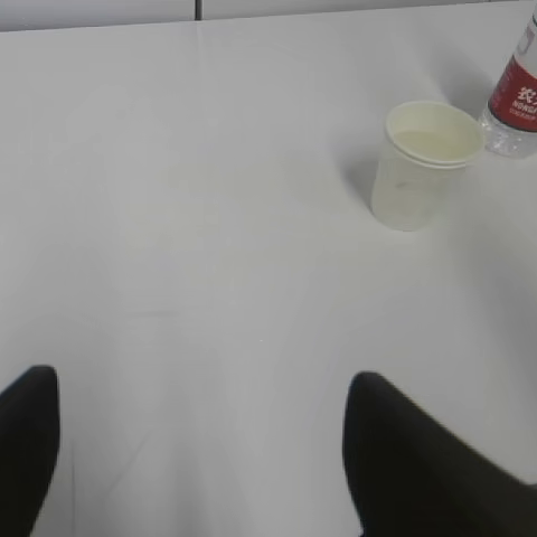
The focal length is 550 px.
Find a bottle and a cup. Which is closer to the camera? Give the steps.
Bottle: pixel (524, 94), depth ≈ 46.1 cm
Cup: pixel (421, 162), depth ≈ 39.6 cm
Comparison: 39.6 < 46.1
Closer to the camera: cup
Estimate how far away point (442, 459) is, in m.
0.084
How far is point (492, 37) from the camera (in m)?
0.652
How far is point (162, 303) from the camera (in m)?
0.409
